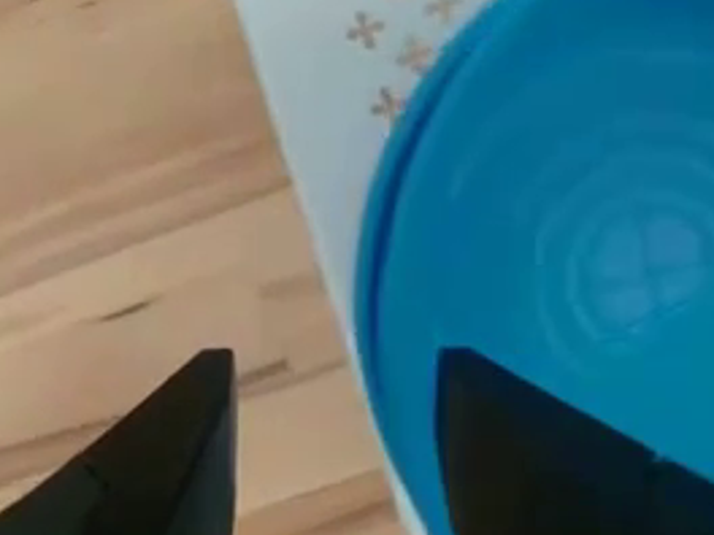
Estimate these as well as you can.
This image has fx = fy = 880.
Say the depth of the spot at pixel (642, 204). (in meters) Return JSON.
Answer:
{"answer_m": 0.171}
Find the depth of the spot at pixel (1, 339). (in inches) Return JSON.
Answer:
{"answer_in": 12.6}
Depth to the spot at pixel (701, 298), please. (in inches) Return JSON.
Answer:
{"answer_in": 7.0}
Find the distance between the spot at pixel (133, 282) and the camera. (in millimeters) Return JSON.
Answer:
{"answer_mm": 319}
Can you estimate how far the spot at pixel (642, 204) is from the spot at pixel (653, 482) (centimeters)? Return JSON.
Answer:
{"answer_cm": 10.6}
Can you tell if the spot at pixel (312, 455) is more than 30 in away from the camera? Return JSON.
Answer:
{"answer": false}
